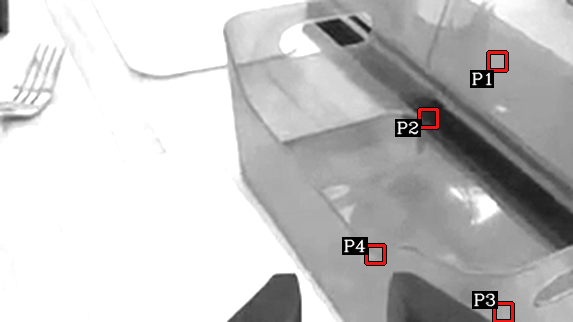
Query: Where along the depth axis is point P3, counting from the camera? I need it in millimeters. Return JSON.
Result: {"estimate_mm": 217}
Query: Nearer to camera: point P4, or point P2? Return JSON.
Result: {"estimate": "point P4"}
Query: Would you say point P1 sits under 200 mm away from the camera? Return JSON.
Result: {"estimate": false}
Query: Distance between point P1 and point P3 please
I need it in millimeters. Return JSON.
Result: {"estimate_mm": 176}
